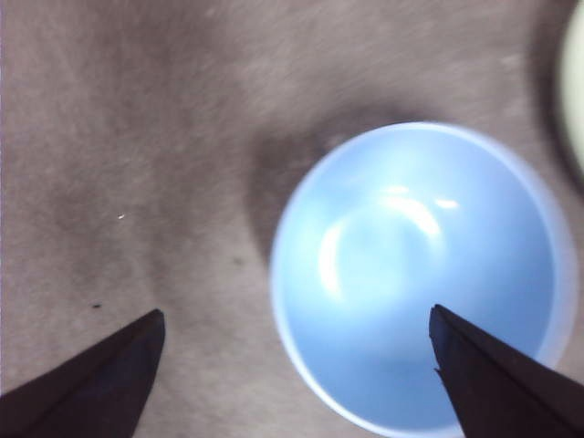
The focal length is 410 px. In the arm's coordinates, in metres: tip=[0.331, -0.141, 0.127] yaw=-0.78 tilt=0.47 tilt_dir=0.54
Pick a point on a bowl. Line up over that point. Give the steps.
Bowl: at (415, 275)
Spot straight below the gripper: (286, 302)
Offset right in the image: about 0.076 m
Offset up in the image: about 0.009 m
Image right, in the arm's axes = (cos(yaw), sin(yaw)) = (cos(-0.78), sin(-0.78)) = (0.711, -0.703)
Image up, in the arm's axes = (-sin(yaw), cos(yaw)) = (0.703, 0.711)
Move = offset right * image right + offset up * image up = 0.076 * (0.711, -0.703) + 0.009 * (0.703, 0.711) = (0.060, -0.047) m
Goal = tip + move = (0.331, -0.141) + (0.060, -0.047) = (0.391, -0.188) m
Distance to move = sqrt(0.060^2 + (-0.047)^2) = 0.076 m
Lined up before the move (within 0.02 m)? 0.076 >= 0.02, so no
